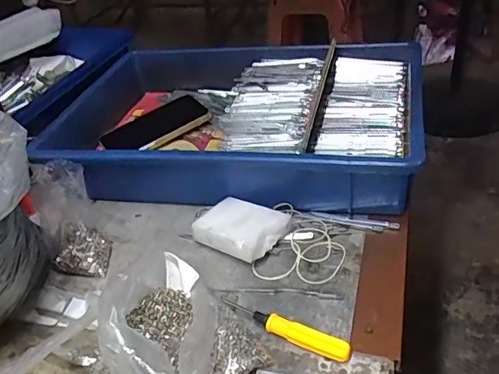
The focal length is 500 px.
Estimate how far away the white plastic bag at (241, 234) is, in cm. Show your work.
Edges: (198, 217), (276, 243)
Physical size parallel to the image plane ≈ 8.2 cm
Size in pixels = √((276 - 198)² + (243 - 217)²) = 82 px
Depth = focal length × physical size / size in pixels = 500 × 8.2 / 82 = 50.0 cm
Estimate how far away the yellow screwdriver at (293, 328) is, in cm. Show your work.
Edges: (221, 300), (351, 350)
Physical size parallel to the image plane ≈ 11.4 cm
Size in pixels = √((351 - 221)² + (350 - 300)²) = 139 px
Depth = focal length × physical size / size in pixels = 500 × 11.4 / 139 = 41.0 cm
